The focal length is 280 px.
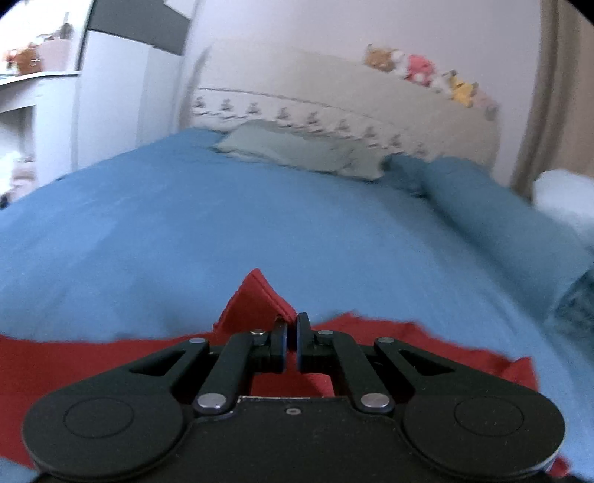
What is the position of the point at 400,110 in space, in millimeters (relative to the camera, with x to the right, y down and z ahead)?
(567, -746, 1234)

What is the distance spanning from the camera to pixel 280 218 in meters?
0.54

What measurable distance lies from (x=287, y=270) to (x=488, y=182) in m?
0.80

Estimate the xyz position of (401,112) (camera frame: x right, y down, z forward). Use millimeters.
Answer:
(569, -732, 1239)

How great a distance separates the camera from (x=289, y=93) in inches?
47.67

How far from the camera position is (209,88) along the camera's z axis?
3.917 feet

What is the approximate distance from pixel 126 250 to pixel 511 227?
82.9 centimetres

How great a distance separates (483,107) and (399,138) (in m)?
0.70

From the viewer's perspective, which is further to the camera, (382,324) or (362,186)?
(362,186)

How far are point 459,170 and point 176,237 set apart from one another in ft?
3.15

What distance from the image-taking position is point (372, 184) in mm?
1008

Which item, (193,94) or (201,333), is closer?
(201,333)

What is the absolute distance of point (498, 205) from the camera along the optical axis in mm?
626

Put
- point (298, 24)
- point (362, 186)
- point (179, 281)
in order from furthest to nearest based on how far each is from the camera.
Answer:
point (298, 24) > point (362, 186) > point (179, 281)

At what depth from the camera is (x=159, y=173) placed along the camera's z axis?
58.9 centimetres

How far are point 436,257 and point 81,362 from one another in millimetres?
640

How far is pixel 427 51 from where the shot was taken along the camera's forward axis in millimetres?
1140

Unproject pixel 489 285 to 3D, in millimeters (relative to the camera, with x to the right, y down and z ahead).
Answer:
(427, 73, 486)

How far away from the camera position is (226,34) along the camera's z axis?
1.14 metres

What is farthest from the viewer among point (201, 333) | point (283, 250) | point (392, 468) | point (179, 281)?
point (283, 250)

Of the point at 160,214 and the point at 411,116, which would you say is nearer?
the point at 160,214

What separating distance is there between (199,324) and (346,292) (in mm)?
203

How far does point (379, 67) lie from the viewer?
3.919 ft
